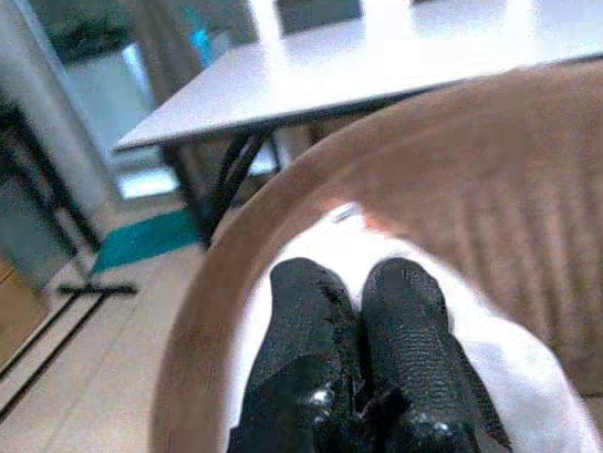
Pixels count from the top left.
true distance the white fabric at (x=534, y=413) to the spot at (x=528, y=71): 0.548 m
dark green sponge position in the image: not found
